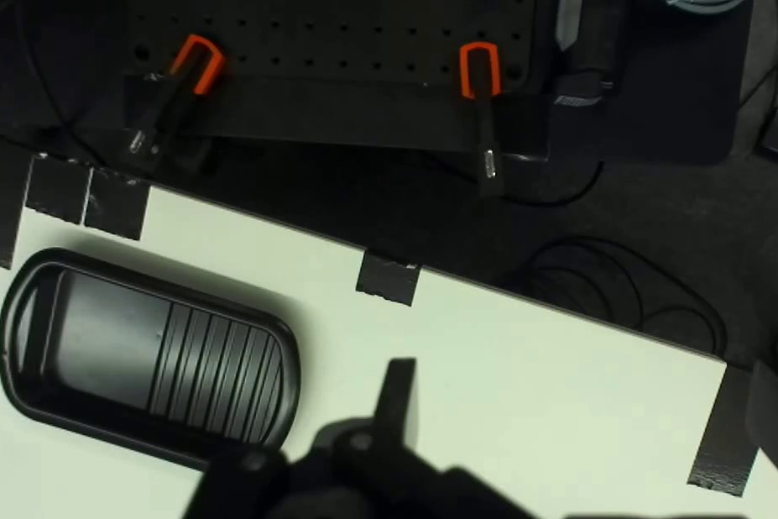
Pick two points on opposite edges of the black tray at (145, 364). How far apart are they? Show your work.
Real span ≈ 15.0 cm
Edge pixels: (122, 445), (172, 284)
Span in pixels = √((172 − 122)² + (445 − 284)²) = 169 px
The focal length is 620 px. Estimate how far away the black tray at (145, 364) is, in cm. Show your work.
Distance from the camera = focal length × real span / span in pixels = 620 × 15.0 / 169 = 55.0 cm
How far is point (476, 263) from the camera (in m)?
1.36
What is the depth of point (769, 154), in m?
1.27
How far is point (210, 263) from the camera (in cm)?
52.9
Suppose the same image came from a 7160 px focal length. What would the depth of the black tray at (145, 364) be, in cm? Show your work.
Distance from the camera = focal length × real span / span in pixels = 7160 × 15.0 / 169 = 635.5 cm
